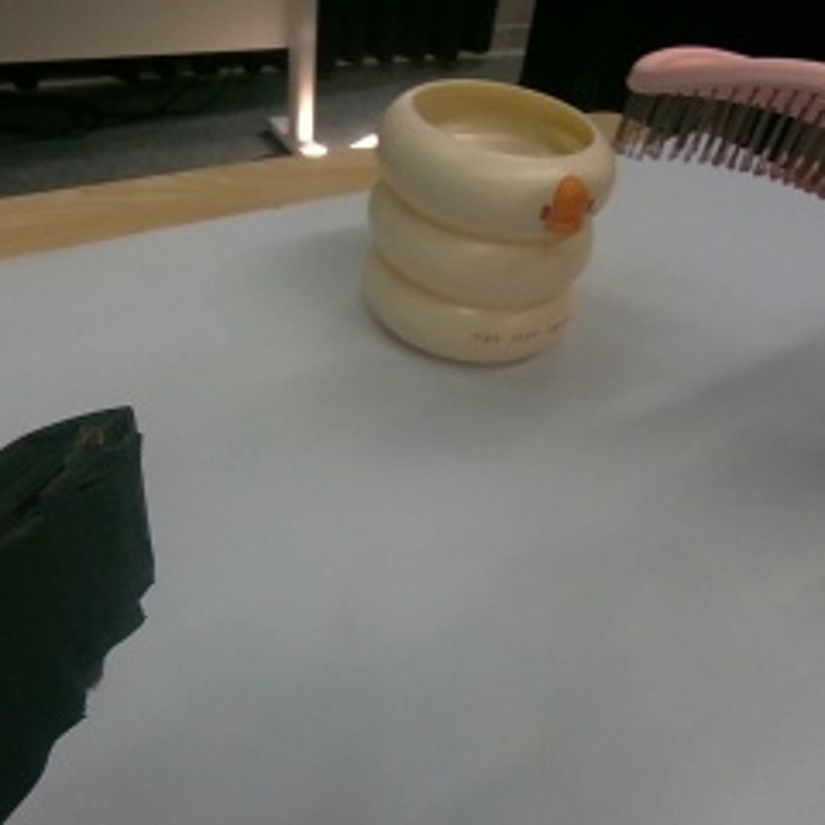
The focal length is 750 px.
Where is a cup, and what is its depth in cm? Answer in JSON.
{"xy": [482, 221], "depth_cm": 29.0}
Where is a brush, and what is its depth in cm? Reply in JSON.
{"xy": [816, 132], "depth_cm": 22.1}
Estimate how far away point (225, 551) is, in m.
0.250
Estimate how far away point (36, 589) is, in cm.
6.7
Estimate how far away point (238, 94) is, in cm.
209.1
